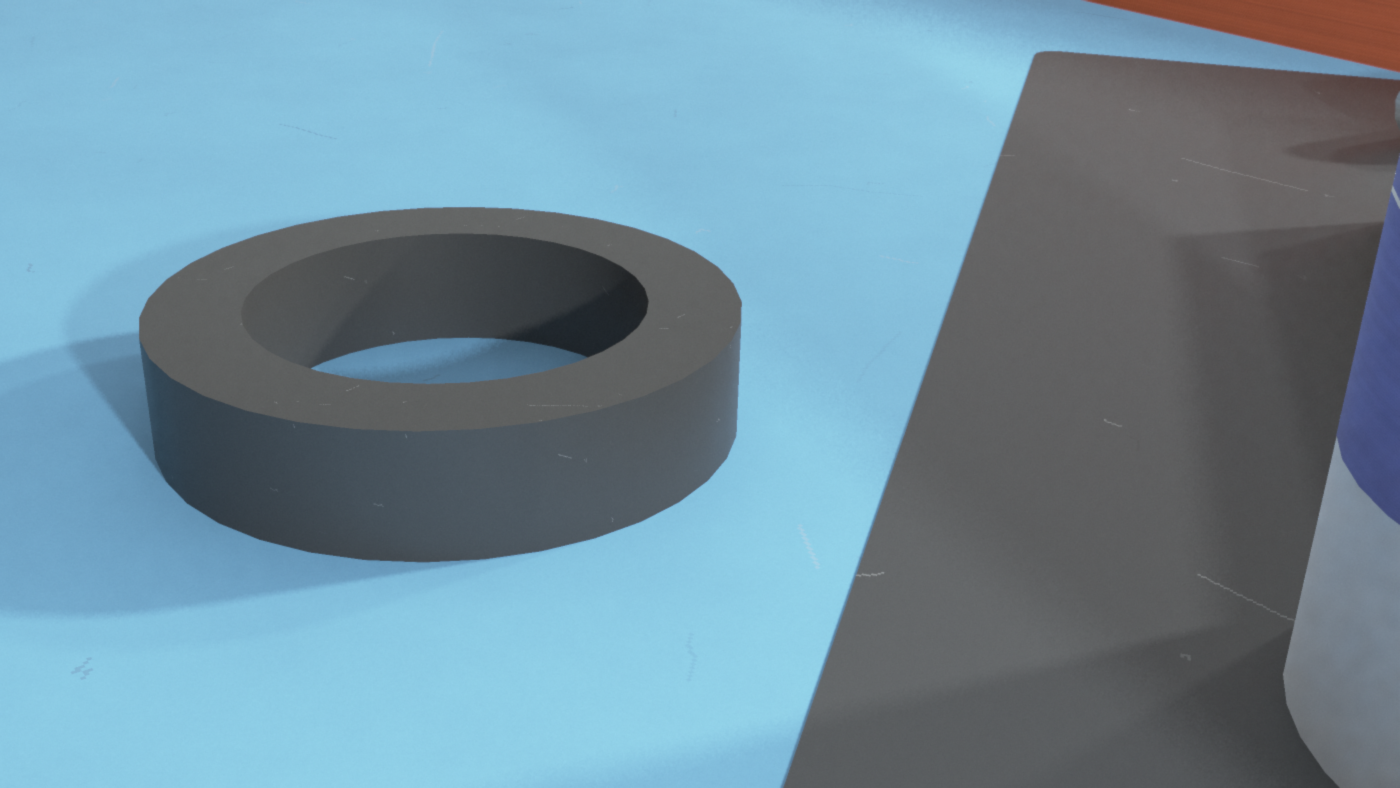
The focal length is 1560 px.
[request] The surface at (537,400) or the surface at (253,238): which one is farther away from the camera?
[reply] The surface at (253,238).
[request] The surface at (318,360) or the surface at (1023,99): which one is farther away from the camera?
[reply] The surface at (1023,99).
[request] The surface at (753,289) or the surface at (1381,732): which one is farther away from the camera?
[reply] The surface at (753,289).
[request] How far back from the lens is the surface at (640,215)? A rough figure will do.
[reply] 0.42 meters.
[request] How far would I have to move to get from the surface at (1381,732) to the surface at (253,238) in a straight line? A rough figure will do.
[reply] 0.23 meters.
[request] What is the true 3D distance from the surface at (753,289) to the surface at (1023,99)? A rough figure will do.
[reply] 0.21 meters.
